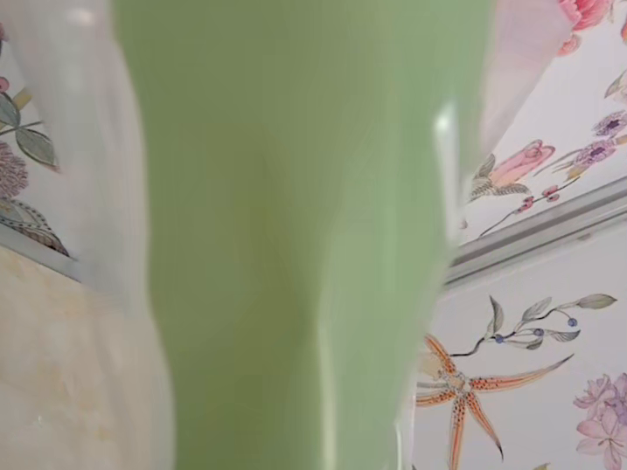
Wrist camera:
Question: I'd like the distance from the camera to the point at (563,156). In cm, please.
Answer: 63.9

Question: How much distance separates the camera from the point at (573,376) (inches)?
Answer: 26.2

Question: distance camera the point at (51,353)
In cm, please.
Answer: 51.6

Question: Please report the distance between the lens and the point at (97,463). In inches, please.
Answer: 20.4

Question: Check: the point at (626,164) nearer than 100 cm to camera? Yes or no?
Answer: Yes.

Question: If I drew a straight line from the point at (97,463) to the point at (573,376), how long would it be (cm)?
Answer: 50.5

